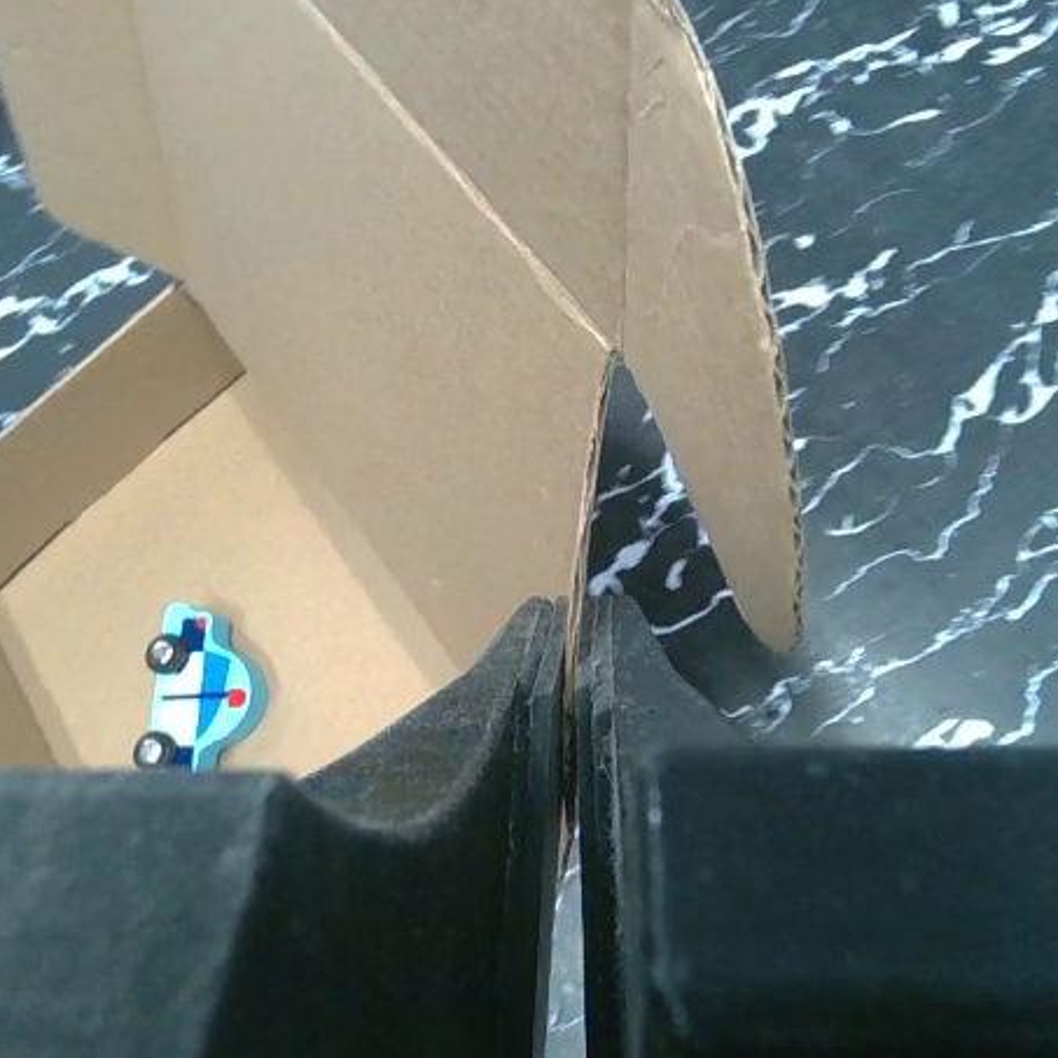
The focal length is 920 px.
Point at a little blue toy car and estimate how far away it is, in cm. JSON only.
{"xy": [211, 690], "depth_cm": 36.6}
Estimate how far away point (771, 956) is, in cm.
3.1
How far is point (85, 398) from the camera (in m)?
0.382
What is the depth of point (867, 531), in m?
0.341
